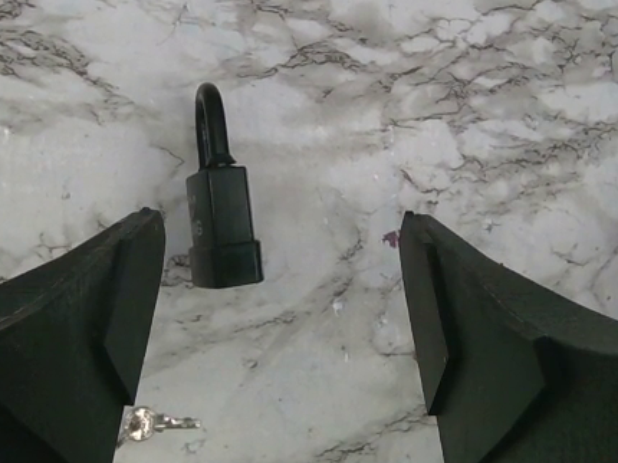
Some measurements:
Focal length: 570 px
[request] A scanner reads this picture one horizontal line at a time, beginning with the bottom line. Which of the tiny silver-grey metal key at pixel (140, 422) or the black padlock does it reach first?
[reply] the tiny silver-grey metal key
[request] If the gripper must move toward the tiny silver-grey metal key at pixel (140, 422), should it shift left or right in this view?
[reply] left
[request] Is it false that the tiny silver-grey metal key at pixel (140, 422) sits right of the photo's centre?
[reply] yes
